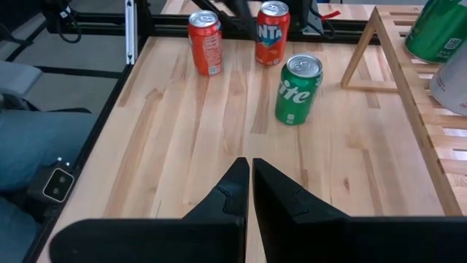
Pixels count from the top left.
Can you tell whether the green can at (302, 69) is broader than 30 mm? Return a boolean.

true

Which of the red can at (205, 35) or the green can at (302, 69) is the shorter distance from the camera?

the green can

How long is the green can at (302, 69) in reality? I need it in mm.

~124 mm

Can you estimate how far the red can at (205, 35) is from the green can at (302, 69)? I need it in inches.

~7.8 in

